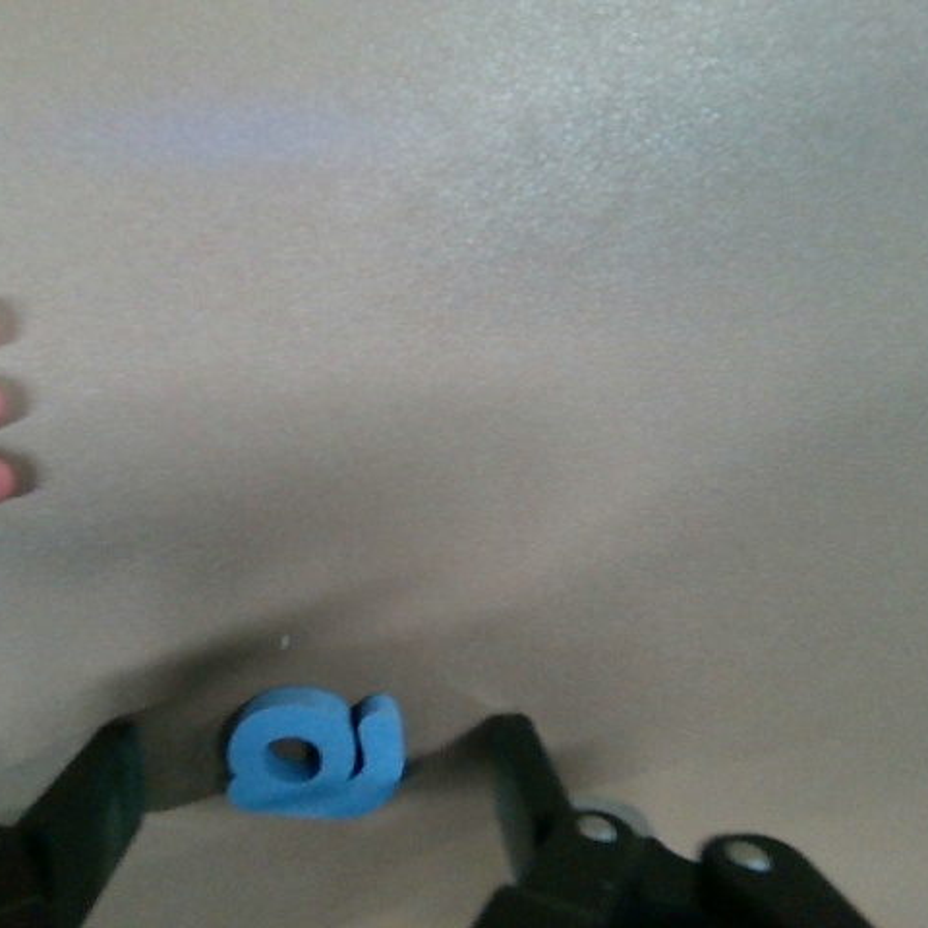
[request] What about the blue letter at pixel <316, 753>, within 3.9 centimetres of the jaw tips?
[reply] Yes.
